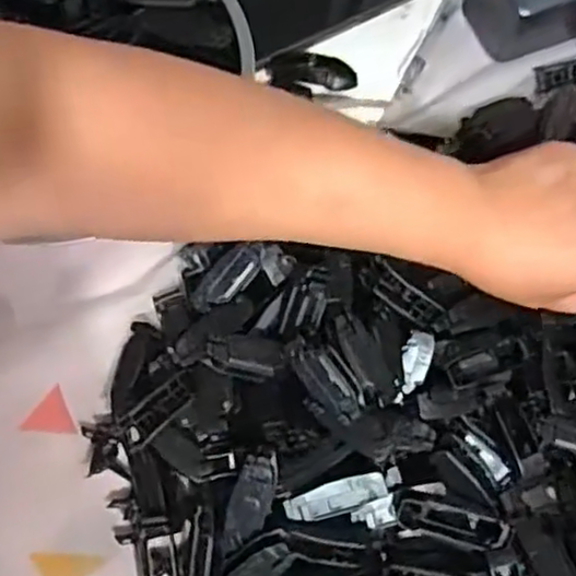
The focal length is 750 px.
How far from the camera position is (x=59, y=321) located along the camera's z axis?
1.327ft

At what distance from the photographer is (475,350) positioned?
39.1cm

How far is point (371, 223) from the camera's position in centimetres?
32.4

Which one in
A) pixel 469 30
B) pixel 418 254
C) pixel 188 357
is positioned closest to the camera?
pixel 418 254

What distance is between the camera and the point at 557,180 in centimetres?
35.1

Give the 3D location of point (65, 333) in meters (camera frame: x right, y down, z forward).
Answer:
(-0.118, 0.025, 0.401)

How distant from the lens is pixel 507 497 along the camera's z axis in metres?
0.374

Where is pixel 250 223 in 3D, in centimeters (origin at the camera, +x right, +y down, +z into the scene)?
(-1.5, -2.6, 31.0)

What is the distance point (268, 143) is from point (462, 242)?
0.109 m

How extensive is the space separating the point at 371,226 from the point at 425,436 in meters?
0.116

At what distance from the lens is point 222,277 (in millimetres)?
395

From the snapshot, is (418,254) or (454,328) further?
(454,328)

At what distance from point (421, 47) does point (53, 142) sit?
0.996ft

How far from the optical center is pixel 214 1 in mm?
411

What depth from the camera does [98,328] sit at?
0.404 metres

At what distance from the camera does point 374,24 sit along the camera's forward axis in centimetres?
48.7

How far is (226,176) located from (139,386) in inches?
5.99

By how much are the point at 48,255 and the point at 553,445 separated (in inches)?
11.66

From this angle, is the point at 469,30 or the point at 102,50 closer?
the point at 102,50

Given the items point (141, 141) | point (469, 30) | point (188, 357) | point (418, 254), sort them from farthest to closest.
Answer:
1. point (469, 30)
2. point (188, 357)
3. point (418, 254)
4. point (141, 141)

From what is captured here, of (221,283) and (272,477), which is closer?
(272,477)

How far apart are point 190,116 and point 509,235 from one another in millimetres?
157

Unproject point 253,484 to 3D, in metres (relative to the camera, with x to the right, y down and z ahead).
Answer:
(-0.016, 0.092, 0.346)
